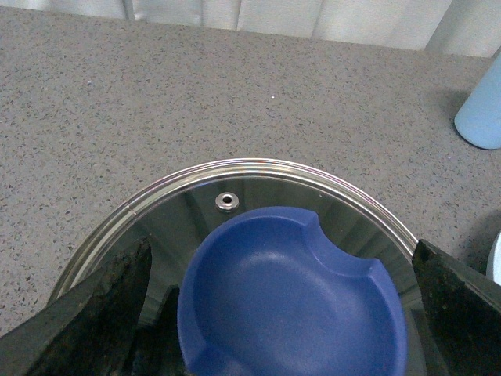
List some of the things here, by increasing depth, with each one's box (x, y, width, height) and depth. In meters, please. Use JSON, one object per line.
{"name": "white bowl", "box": [486, 232, 15, 53], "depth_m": 0.217}
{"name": "light blue cup", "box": [455, 56, 46, 94], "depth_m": 0.316}

